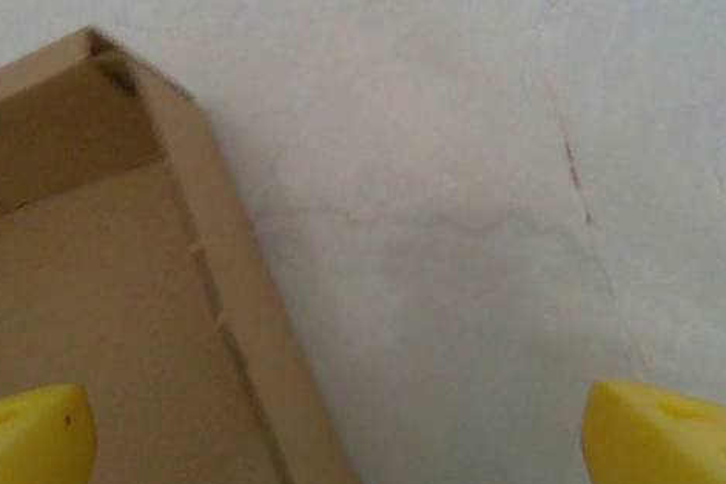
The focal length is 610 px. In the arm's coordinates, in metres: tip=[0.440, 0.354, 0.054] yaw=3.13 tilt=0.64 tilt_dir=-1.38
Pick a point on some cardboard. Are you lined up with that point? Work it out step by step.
Cardboard: at (48, 230)
Spot straight below the gripper: (360, 382)
Gap right in the picture ≈ -0.072 m
Gap up in the picture ≈ 0.034 m
Picture right, in the arm's axes = (cos(yaw), sin(yaw)) = (cos(3.13), sin(3.13)) = (-1.000, 0.012)
Picture up, in the arm's axes = (-sin(yaw), cos(yaw)) = (-0.012, -1.000)
Move = gap right · picture right + gap up · picture up = -0.072 · (-1.000, 0.012) + 0.034 · (-0.012, -1.000) = (0.072, -0.035) m
Target = tip + move = (0.440, 0.354) + (0.072, -0.035) = (0.512, 0.319) m
Length of the move = √(0.072² + (-0.035)²) = 0.080 m
Lined up (within 0.02 m)? 0.080 ≥ 0.02, so no
